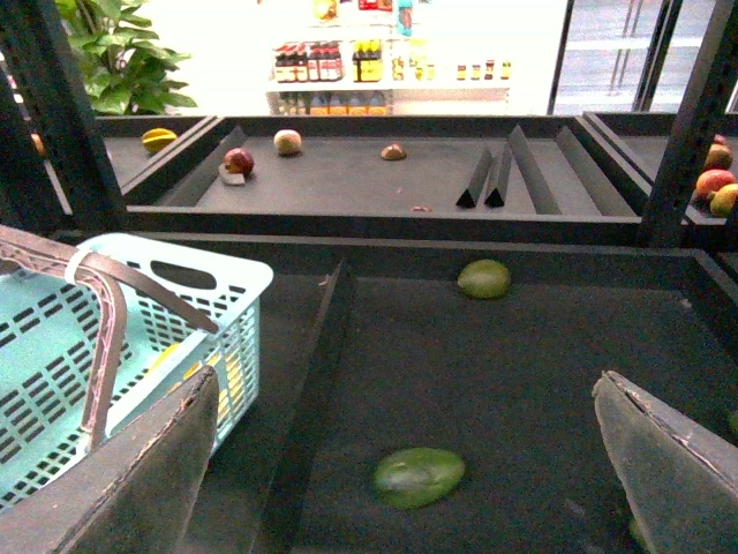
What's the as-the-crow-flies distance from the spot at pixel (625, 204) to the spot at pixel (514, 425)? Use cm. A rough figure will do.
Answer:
62 centimeters.
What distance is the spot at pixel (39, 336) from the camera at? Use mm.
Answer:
558 millimeters.
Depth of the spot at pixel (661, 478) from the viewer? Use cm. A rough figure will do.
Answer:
8 centimeters.
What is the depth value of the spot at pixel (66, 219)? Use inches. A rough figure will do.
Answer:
37 inches.
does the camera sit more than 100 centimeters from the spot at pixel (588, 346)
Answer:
No.
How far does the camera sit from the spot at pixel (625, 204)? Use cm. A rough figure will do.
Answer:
96 centimeters.
